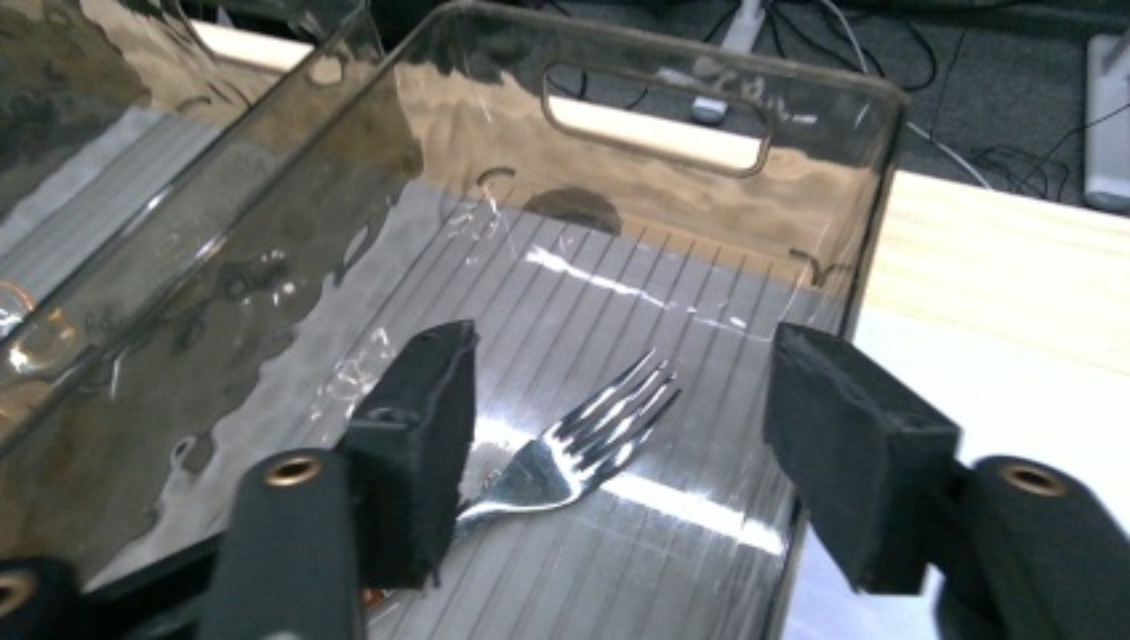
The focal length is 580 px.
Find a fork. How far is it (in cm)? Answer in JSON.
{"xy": [574, 454], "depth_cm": 18.5}
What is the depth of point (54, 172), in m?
0.272
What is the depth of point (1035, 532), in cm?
5.6
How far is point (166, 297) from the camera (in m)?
0.143
